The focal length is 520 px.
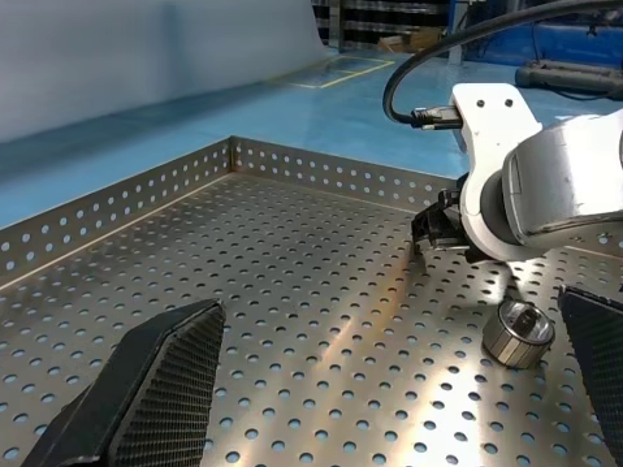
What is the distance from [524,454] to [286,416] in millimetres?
111

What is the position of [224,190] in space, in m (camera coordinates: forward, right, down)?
(0.497, -0.083, -0.041)

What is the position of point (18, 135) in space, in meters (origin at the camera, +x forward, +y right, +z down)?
(0.635, -0.353, -0.118)

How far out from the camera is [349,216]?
0.449 metres

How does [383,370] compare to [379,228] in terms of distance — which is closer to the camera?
[383,370]

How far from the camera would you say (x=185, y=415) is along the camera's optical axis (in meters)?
0.084

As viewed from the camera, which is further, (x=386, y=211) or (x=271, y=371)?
(x=386, y=211)

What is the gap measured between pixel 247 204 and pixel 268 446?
0.887 feet

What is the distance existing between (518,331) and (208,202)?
0.300m

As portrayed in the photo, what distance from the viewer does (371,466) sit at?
22.0cm

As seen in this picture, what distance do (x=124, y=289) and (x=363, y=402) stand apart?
0.591 ft

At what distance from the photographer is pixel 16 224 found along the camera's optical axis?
1.150 ft

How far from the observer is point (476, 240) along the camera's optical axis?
0.954 ft

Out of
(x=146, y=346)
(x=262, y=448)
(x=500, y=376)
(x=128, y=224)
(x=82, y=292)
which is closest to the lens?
(x=146, y=346)

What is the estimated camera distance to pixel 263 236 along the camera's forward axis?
16.23 inches

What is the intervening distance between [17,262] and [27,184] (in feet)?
0.639

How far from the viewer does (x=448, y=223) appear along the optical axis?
0.339 meters

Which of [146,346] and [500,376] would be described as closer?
[146,346]

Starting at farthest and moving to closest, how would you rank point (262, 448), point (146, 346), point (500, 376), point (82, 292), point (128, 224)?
point (128, 224)
point (82, 292)
point (500, 376)
point (262, 448)
point (146, 346)

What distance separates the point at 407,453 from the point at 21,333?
0.227 m

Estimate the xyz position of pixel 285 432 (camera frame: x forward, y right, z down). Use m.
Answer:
(0.237, -0.012, 0.093)

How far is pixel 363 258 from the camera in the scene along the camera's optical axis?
0.382 m

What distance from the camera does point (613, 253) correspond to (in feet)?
1.289
